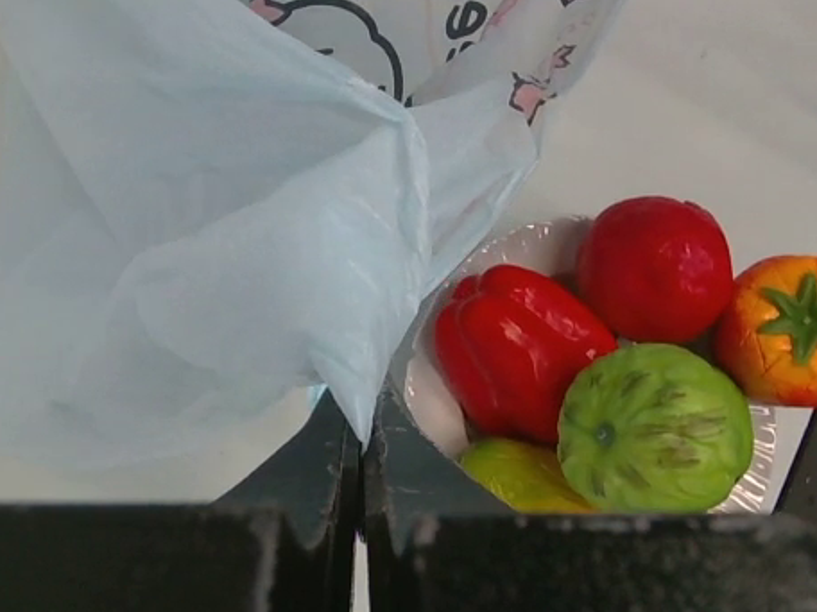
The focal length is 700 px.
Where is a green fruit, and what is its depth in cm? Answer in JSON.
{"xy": [656, 432], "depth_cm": 26.0}
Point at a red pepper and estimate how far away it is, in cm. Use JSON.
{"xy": [516, 335], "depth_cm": 32.7}
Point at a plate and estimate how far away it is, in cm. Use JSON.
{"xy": [545, 246], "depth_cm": 39.7}
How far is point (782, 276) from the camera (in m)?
0.345
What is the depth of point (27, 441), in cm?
35.1
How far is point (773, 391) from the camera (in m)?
0.338
